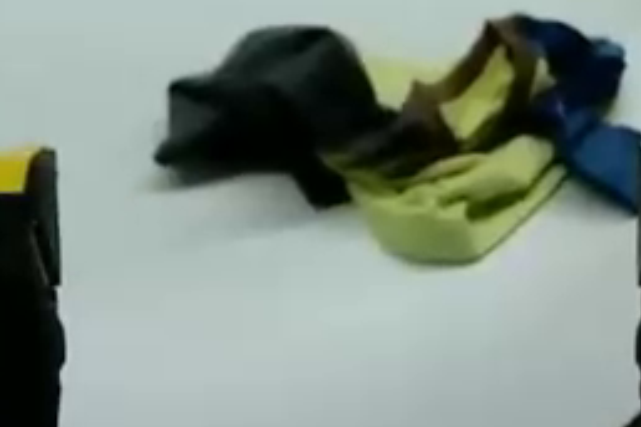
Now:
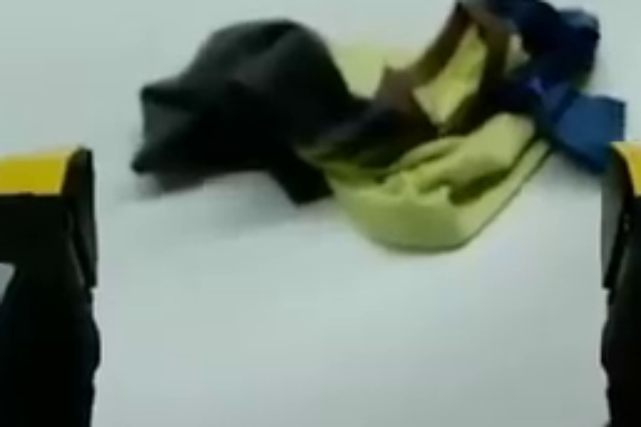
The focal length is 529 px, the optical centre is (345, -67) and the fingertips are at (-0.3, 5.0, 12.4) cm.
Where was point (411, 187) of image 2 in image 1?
[430, 200]
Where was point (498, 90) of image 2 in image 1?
[522, 112]
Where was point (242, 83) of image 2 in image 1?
[273, 85]
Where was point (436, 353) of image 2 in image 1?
[441, 364]
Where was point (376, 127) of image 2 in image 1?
[401, 138]
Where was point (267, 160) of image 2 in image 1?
[290, 163]
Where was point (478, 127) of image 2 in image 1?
[499, 147]
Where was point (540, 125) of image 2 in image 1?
[559, 149]
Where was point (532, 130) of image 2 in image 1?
[552, 154]
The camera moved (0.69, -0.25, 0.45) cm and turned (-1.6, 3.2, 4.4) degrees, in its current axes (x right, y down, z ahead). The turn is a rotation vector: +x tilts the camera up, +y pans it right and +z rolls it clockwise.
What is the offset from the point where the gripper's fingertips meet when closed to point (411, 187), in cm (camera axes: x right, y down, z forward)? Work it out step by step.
Match in image 1: (430, 200)
Lens distortion: too large to triangulate
Depth ≈ 25.5 cm
Right of the camera ≈ 3.5 cm
Down from the camera ≈ 13.4 cm
From the fingertips = (right, down, depth) − fingertips = (3.5, 13.4, 25.5) − (-0.3, 5.0, 12.4) = (3.8, 8.4, 13.1) cm
Between the fingers? no
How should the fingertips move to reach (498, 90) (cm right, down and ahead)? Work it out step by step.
Match in image 1: (522, 112)
Lens distortion: too large to triangulate
Depth ≈ 33.2 cm
Right of the camera ≈ 10.2 cm
Down from the camera ≈ 10.5 cm
From the fingertips = (right, down, depth) − fingertips = (10.2, 10.5, 33.2) − (-0.3, 5.0, 12.4) = (10.5, 5.5, 20.8) cm
Between the fingers? no
